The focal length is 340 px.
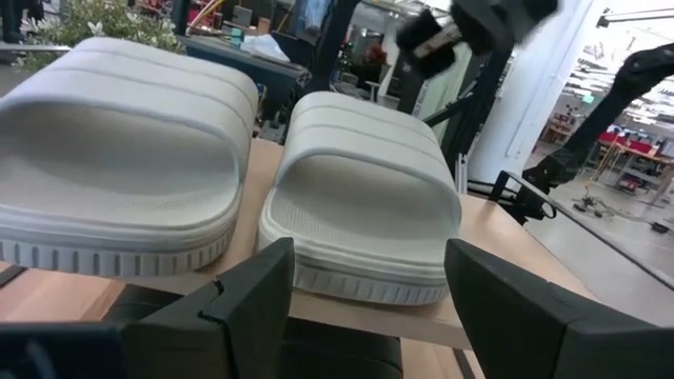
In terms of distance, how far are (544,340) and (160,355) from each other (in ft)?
0.21

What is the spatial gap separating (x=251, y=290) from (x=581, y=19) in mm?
3974

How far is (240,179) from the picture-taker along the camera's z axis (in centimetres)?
15.7

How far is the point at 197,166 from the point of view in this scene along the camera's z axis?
0.16m

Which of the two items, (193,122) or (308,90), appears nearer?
(193,122)

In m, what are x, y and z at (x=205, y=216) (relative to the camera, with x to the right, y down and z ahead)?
(-0.052, 0.009, 0.133)

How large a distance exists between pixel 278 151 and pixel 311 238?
134 millimetres

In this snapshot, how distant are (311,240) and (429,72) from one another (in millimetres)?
259

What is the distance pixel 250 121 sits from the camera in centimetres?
18.9

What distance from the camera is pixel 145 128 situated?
15.8cm

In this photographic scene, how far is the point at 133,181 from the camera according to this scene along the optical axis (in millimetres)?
147

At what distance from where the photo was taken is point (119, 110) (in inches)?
5.86

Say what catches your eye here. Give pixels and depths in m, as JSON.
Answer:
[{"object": "grey slides", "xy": [363, 253], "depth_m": 0.149}]

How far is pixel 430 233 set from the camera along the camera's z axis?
0.17 metres

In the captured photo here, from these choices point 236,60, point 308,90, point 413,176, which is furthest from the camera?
point 236,60

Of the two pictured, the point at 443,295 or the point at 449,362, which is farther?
the point at 449,362

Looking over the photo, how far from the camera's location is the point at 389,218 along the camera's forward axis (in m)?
0.17

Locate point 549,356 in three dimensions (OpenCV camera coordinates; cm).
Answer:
(3.8, 3.0, 6.1)
